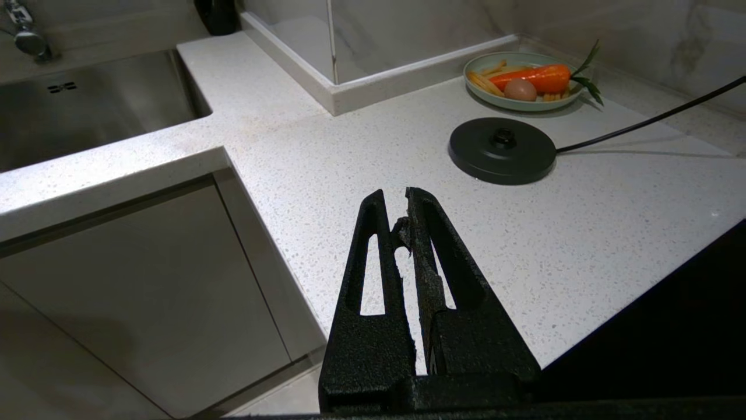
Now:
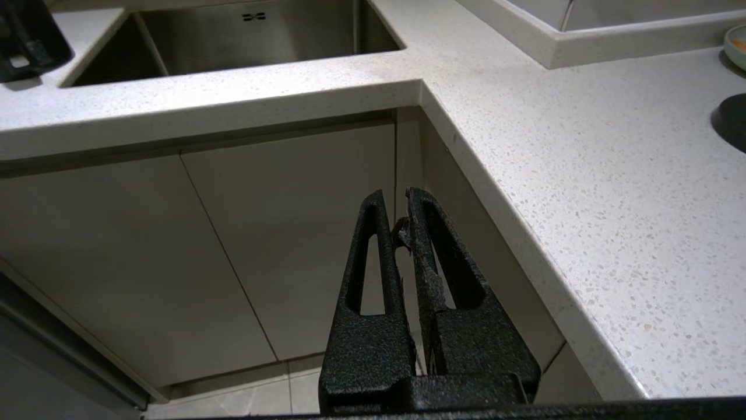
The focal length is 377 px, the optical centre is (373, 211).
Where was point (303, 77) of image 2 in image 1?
[105, 164]
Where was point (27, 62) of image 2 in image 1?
out of view
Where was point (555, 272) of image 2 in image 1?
[312, 313]
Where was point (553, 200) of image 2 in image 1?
[318, 248]
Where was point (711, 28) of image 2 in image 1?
[456, 62]
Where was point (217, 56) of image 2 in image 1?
[30, 133]
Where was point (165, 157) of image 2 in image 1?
out of view
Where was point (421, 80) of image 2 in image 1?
[222, 147]
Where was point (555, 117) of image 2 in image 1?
[332, 165]
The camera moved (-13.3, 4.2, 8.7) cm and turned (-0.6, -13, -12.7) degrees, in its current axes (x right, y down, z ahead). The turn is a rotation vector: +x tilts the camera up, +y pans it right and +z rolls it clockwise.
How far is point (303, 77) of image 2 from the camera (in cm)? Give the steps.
In image 1: (105, 164)
Lens distortion: small
With the camera's turn undone = (105, 164) rotated by (0.6, 13, 12.7) degrees = (231, 123)
Parallax in x = 231 - 303 = -72 px
Pixels from centre = 231 - 373 = -142 px
Depth = (focal length · move right - pixels from centre · move ahead) / parallax = (377 · (-13.3) - (-142) · 8.7) / (-72) = (-5014.1 - (-1235.4)) / (-72) = -3778.7 / (-72) = 52.5 cm
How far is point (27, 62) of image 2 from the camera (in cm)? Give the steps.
In image 1: out of view, so can't triangulate
Estimated depth ≈ 52.6 cm
